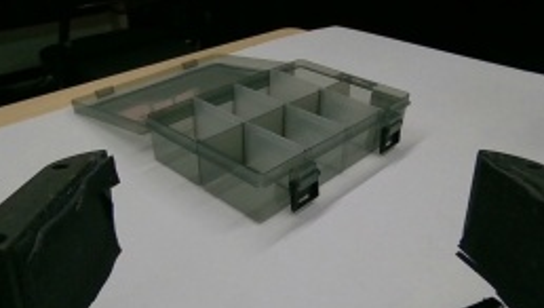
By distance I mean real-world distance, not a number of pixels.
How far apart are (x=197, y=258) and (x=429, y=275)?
143 mm

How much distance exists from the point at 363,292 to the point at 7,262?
0.753 ft

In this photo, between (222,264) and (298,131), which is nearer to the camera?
(222,264)

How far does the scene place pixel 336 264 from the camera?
0.931ft

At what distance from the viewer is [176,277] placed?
26.8cm

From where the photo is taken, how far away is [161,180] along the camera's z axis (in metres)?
0.359

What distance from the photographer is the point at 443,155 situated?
1.347 ft

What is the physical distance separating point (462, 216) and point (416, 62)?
346 mm

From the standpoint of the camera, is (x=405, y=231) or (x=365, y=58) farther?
(x=365, y=58)

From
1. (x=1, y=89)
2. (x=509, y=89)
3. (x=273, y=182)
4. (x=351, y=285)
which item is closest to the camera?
(x=351, y=285)

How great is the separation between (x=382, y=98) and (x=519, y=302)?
0.361m

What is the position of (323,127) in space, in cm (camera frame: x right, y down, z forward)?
(4.1, -2.1, 37.2)

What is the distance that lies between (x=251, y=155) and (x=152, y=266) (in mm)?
128

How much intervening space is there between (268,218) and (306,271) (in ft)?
0.182

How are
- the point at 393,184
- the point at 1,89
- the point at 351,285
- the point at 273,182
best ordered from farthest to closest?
the point at 1,89, the point at 393,184, the point at 273,182, the point at 351,285

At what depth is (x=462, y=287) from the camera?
0.271 m

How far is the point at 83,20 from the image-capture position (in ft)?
4.727

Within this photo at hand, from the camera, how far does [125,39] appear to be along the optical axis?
1.275 metres

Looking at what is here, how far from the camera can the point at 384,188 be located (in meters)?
0.360

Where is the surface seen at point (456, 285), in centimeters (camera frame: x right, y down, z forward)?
(11.1, 7.9, 27.3)

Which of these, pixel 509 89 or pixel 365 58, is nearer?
pixel 509 89

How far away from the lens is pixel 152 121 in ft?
1.188

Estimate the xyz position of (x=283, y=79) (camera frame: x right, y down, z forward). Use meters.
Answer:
(0.011, -0.072, 0.449)
